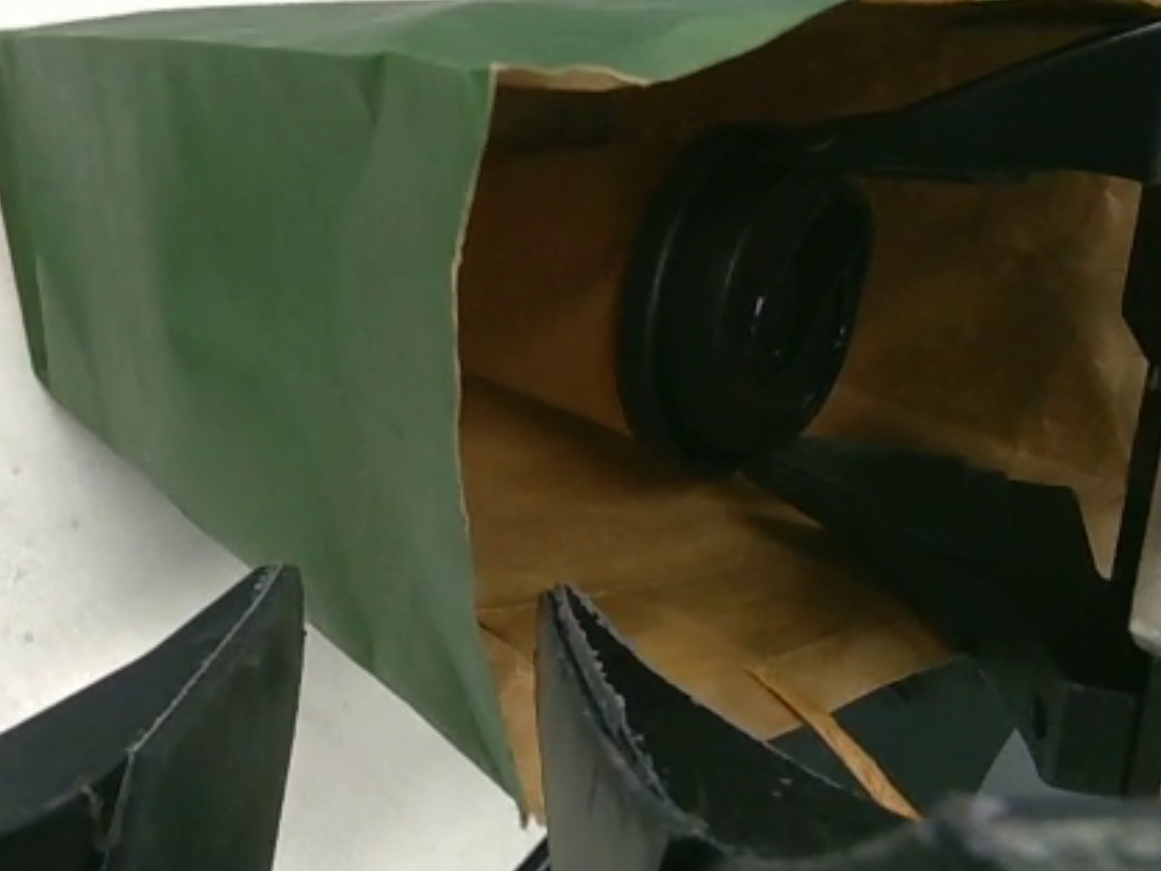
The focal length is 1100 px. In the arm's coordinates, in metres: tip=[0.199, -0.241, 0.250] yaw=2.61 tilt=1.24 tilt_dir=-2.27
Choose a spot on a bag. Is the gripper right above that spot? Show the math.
Bag: at (325, 238)
Going straight down, the gripper lands at: (414, 599)
Offset right in the picture ~ -0.019 m
Offset up in the picture ~ 0.046 m
Picture right, in the arm's axes = (cos(yaw), sin(yaw)) = (cos(2.61), sin(2.61)) = (-0.862, 0.507)
Picture up, in the arm's axes = (-sin(yaw), cos(yaw)) = (-0.507, -0.862)
Move = offset right * picture right + offset up * picture up = -0.019 * (-0.862, 0.507) + 0.046 * (-0.507, -0.862) = (-0.007, -0.049) m
New position = tip + move = (0.199, -0.241) + (-0.007, -0.049) = (0.192, -0.290) m
Distance to move = sqrt((-0.007)**2 + (-0.049)**2) = 0.049 m
Lined up (within 0.02 m)? 0.049 >= 0.02, so no
